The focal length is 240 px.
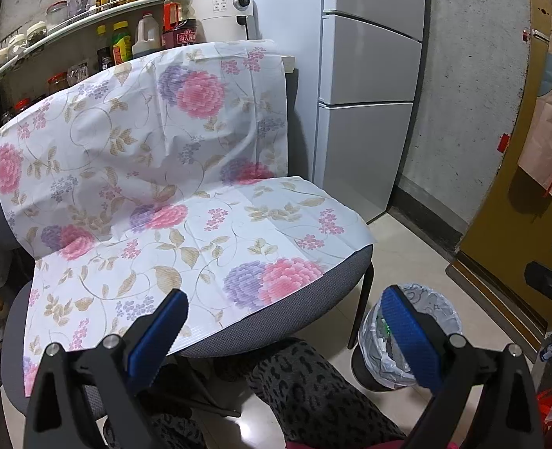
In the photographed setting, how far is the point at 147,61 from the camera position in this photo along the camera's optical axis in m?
0.374

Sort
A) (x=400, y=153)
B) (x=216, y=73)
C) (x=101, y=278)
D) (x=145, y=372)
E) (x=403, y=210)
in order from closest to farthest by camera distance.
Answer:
1. (x=145, y=372)
2. (x=101, y=278)
3. (x=216, y=73)
4. (x=400, y=153)
5. (x=403, y=210)

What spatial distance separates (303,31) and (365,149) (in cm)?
45.1

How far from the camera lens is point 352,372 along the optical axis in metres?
0.637

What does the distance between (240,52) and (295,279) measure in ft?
1.651

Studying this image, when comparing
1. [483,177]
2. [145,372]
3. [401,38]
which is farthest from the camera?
[483,177]

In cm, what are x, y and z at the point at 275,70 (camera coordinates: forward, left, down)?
(49.5, 0.4, -37.0)

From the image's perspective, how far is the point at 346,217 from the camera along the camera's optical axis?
46.1cm

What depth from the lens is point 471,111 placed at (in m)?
0.639

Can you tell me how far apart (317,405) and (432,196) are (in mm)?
1058

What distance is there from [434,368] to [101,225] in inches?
23.77

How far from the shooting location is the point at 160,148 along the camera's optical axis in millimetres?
457

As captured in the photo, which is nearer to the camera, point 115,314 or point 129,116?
point 115,314

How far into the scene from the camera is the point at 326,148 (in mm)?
673

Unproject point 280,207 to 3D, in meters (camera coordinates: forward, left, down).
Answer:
(0.503, -0.010, -0.036)

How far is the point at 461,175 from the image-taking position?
0.799 metres

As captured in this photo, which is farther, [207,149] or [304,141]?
[304,141]

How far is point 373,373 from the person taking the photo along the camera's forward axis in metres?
0.483

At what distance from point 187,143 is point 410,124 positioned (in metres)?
0.972

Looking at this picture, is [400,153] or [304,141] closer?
[304,141]

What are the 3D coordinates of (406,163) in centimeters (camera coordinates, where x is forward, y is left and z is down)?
(103.9, -64.3, -30.0)

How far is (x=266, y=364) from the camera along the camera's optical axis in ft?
1.141

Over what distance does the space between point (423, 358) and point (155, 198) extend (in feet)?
1.879
